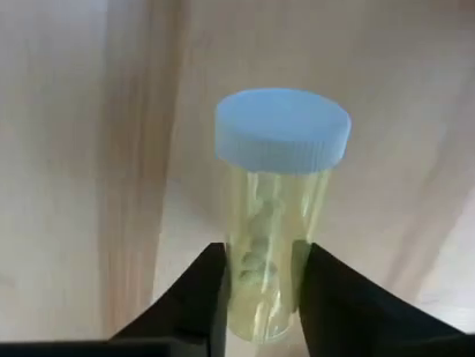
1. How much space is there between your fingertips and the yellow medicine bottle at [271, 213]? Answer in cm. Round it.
approx 2 cm
